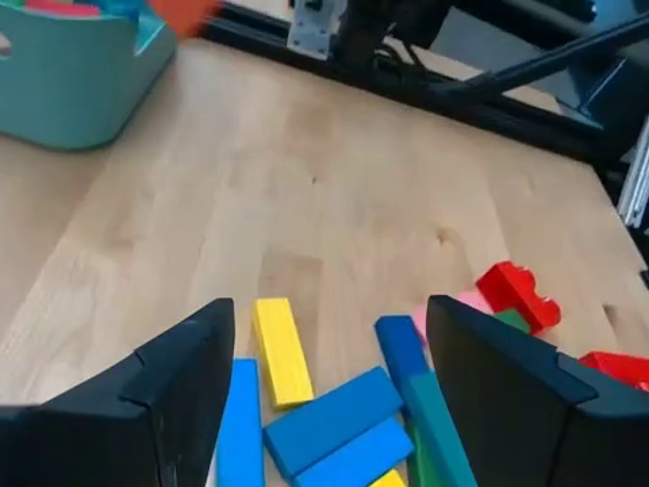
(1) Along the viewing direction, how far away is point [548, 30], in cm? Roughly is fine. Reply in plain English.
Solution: Looks like 85 cm.
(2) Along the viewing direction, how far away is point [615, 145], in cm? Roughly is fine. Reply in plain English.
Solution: Looks like 60 cm.
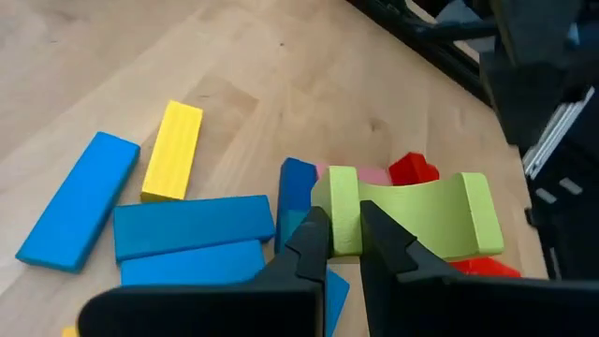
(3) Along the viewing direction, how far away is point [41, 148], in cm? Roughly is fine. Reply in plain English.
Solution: Looks like 17 cm.
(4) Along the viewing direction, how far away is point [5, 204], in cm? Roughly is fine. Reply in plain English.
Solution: Looks like 15 cm.
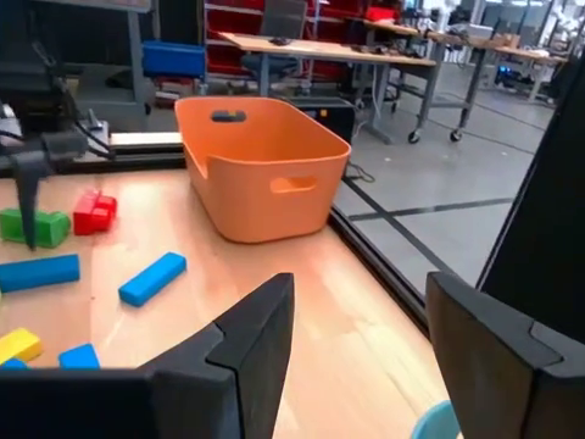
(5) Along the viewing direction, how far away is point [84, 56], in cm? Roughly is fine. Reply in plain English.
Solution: Looks like 306 cm.
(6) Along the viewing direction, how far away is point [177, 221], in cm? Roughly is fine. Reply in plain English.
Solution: Looks like 54 cm.
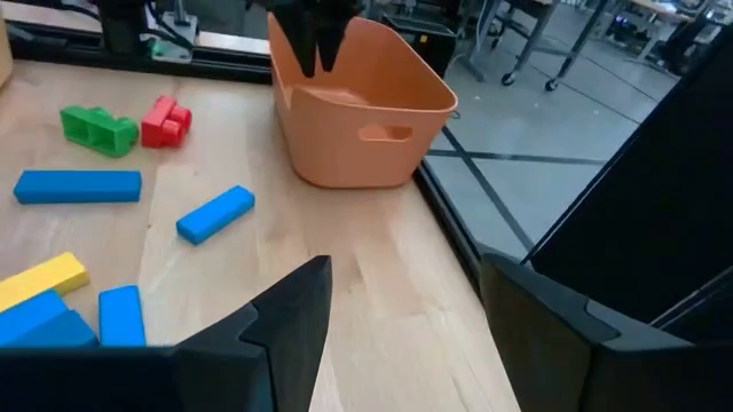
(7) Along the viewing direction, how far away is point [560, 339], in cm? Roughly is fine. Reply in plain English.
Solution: Looks like 7 cm.
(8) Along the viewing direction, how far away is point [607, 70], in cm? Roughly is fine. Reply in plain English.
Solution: Looks like 432 cm.
